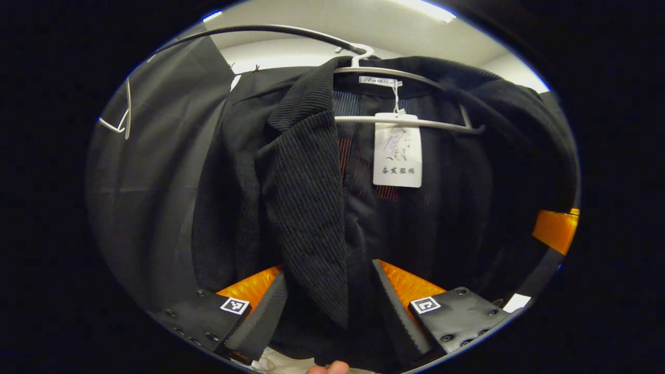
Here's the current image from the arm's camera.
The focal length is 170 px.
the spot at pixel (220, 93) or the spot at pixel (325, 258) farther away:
the spot at pixel (220, 93)
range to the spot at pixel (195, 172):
67.3 cm
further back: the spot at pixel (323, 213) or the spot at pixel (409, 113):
the spot at pixel (409, 113)
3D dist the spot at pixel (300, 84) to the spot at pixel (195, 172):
87.4 cm
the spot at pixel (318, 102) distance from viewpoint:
13.4 cm
